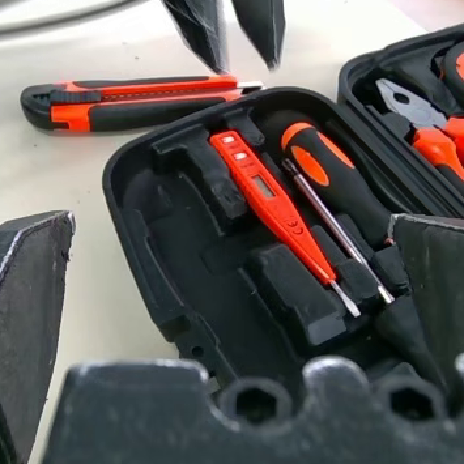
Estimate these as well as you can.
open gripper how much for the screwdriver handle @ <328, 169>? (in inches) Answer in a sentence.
Measured across, the screwdriver handle @ <328, 169> comes to 0.9 inches.
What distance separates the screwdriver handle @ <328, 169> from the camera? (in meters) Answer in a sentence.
The camera is separated from the screwdriver handle @ <328, 169> by 0.267 meters.
